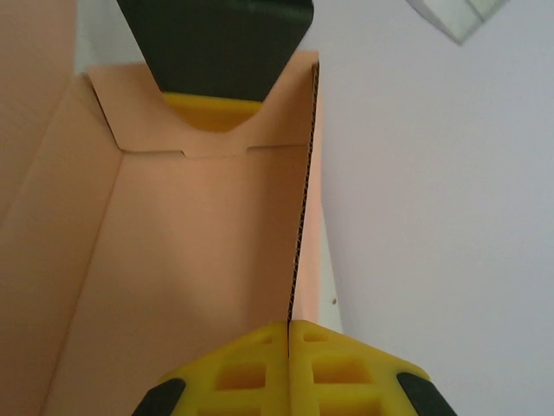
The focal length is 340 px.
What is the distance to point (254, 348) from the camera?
0.08 m

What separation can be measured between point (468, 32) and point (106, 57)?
36.6 centimetres

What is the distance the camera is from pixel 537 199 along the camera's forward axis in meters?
0.36

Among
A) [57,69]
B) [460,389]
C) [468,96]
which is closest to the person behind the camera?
[57,69]

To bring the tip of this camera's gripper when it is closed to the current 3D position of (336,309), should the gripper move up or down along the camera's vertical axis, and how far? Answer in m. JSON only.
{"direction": "down", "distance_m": 0.108}

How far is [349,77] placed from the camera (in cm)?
42.1

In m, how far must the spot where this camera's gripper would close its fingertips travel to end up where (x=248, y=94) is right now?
0.07

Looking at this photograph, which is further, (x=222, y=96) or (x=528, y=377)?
(x=528, y=377)

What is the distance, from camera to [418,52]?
0.38 metres

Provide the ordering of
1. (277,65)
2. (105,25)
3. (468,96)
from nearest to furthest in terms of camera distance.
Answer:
(277,65), (105,25), (468,96)

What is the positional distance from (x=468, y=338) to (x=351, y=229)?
195 mm

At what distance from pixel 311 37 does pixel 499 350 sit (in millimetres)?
449

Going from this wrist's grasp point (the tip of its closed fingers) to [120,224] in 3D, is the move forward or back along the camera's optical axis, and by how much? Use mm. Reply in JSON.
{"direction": "forward", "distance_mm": 71}

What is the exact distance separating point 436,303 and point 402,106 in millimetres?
247

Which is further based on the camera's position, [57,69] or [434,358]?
[434,358]

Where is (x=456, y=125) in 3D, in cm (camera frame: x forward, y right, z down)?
(38.1, 20.2, -9.3)

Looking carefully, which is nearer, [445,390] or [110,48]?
[110,48]

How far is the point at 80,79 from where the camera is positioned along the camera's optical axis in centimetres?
15.5

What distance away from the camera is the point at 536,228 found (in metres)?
0.37

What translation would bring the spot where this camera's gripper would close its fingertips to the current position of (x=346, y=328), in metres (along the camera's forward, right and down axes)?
(0.385, 0.095, 0.137)

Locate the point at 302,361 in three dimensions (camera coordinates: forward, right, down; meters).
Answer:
(0.069, 0.005, 0.032)

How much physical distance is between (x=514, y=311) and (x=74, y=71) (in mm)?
471

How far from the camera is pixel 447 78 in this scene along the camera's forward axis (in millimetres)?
377

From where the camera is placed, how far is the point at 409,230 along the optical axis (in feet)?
1.38

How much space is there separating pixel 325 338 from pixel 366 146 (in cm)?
37.8

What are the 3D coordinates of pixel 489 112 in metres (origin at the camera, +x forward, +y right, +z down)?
(0.366, 0.230, -0.104)

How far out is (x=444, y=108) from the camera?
38.3cm
